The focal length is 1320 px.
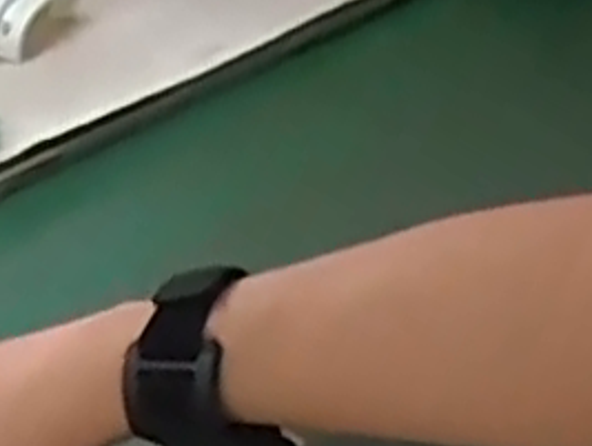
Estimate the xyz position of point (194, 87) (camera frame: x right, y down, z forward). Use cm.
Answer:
(-6.0, -8.0, 79.1)

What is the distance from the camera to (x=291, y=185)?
919 millimetres

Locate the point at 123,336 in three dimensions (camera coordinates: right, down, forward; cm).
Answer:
(-5.7, 3.7, 43.9)

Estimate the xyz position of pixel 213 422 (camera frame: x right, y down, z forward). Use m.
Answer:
(-0.026, 0.064, 0.422)

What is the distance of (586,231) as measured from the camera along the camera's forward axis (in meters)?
0.365

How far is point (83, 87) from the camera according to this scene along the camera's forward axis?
78.9cm

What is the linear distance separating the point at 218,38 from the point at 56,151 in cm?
15.3

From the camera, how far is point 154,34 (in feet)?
2.746

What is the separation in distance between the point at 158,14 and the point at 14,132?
0.463 feet

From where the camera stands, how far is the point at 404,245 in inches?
15.28

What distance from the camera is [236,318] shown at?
0.411 m

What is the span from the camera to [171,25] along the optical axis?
0.847 meters

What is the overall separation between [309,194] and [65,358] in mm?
502

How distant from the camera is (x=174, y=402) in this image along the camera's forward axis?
0.420 metres

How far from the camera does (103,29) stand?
0.839 m
